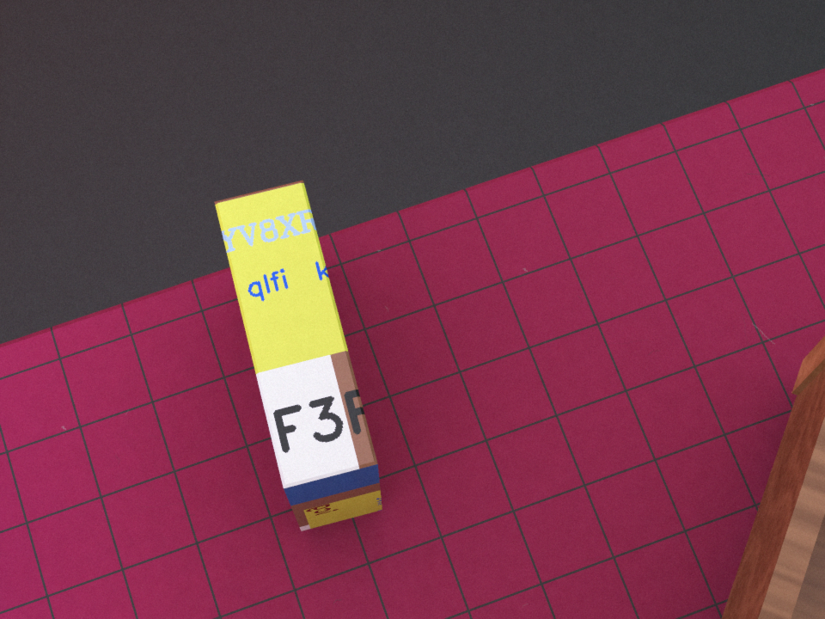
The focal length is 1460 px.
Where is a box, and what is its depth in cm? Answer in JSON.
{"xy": [300, 356], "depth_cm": 40.9}
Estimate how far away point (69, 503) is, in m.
0.466
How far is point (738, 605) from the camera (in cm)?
42.2
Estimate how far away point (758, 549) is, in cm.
42.5
